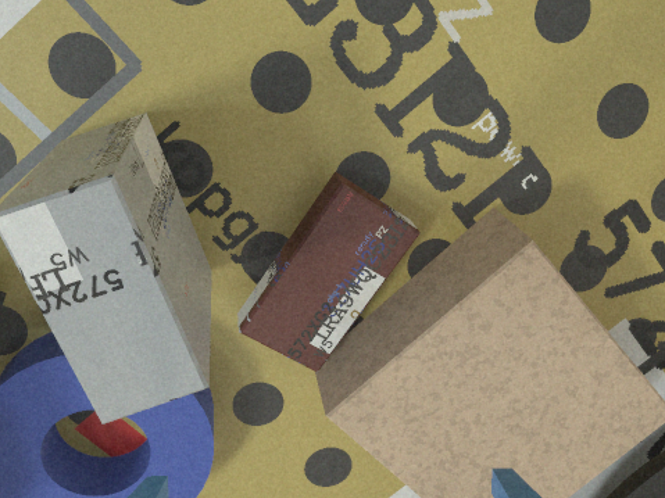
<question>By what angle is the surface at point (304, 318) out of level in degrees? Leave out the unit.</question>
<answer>0</answer>
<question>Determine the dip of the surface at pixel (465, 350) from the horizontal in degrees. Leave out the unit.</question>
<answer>0</answer>
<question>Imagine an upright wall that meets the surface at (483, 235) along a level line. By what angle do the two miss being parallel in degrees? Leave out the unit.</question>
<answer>0</answer>
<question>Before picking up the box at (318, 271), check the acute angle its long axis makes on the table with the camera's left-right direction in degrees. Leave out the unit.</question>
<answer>55</answer>
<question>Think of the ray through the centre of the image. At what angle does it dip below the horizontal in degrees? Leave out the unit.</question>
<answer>67</answer>
